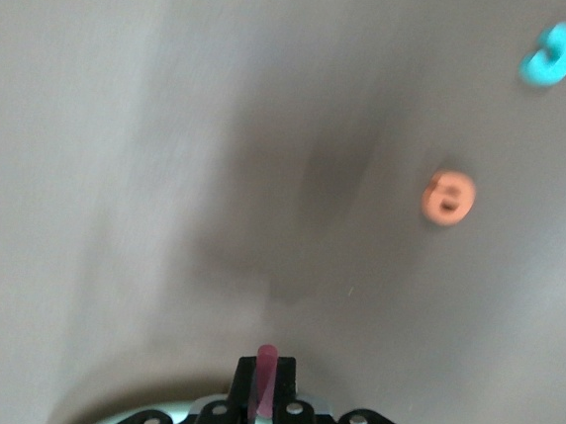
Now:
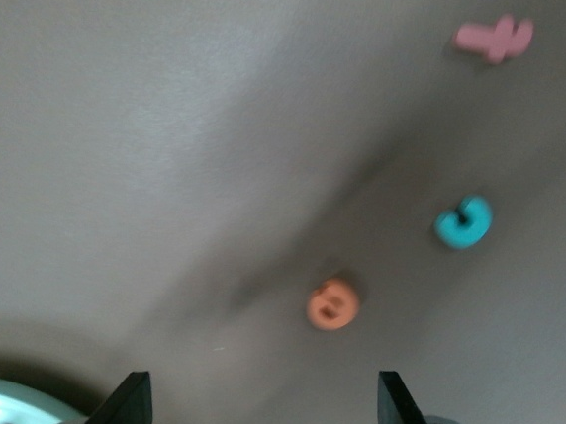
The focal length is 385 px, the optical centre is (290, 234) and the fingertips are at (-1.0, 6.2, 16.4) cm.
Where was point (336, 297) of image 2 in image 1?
[450, 187]
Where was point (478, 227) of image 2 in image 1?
out of view
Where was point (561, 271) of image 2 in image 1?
out of view
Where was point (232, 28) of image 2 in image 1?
out of view
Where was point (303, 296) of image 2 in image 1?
[415, 200]
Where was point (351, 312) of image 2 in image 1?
[470, 195]
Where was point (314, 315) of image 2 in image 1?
[436, 214]
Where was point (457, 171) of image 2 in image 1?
[525, 7]
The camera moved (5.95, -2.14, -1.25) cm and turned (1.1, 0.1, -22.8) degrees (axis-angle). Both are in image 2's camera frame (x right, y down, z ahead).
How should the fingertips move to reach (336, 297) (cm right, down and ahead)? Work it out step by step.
Same point in image 1: (450, 187)
Lens distortion: small
With the camera's turn undone = (450, 187) rotated by (-1.1, -0.1, 22.8) degrees = (453, 260)
Parallax in x = 453 - 336 = 117 px
Pixels from centre = 453 - 290 = 163 px
Depth = (focal length * move right - pixels from centre * move ahead) / parallax = (385 * 5.95 - 163 * (-1.25)) / 117 = (2290.75 - (-203.75)) / 117 = 2494.5 / 117 = 21.3 cm
Right of the camera = (x - centre x) * depth / focal length = (336 - 290) * 21.3 / 385 = 2.5 cm
Down from the camera = (y - centre y) * depth / focal length = (297 - 234) * 21.3 / 385 = 3.5 cm
From the fingertips = (right, down, depth) - fingertips = (2.5, 3.5, 21.3) - (-1.0, 6.2, 16.4) = (3.5, -2.7, 4.9) cm
Would closing now pinch that exact spot? no
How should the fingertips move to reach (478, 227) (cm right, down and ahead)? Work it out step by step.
Same point in image 1: out of view, so can't triangulate
Estimated depth ≈ 19.7 cm
Right of the camera = (x - centre x) * depth / focal length = (478 - 290) * 19.7 / 385 = 9.6 cm
Down from the camera = (y - centre y) * depth / focal length = (227 - 234) * 19.7 / 385 = -0.4 cm
From the fingertips = (right, down, depth) - fingertips = (9.6, -0.4, 19.7) - (-1.0, 6.2, 16.4) = (10.6, -6.6, 3.3) cm
Would closing now pinch that exact spot? no
